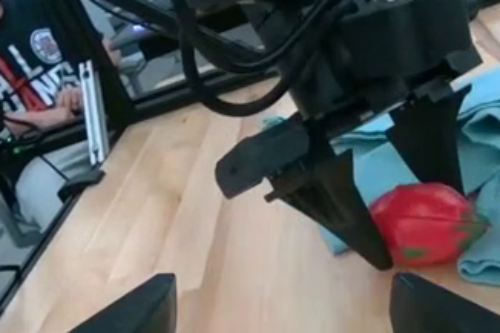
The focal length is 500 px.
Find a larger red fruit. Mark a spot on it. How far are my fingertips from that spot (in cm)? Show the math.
Where the fingertips would meet: pixel (289, 290), depth ≈ 10.9 cm
Larger red fruit: pixel (430, 221), depth ≈ 28.2 cm
Forward = object depth − fingertip depth = 28.2 − 10.9 = 17.3 cm
Right of the fingertips ≈ 9.7 cm
Down from the fingertips ≈ -0.9 cm
Distance = √(forward² + right² + down²) = √(17.3² + 9.7² + (-0.9)²) = 19.9 cm
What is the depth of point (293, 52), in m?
0.27
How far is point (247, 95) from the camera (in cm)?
67.4
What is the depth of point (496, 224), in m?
0.30
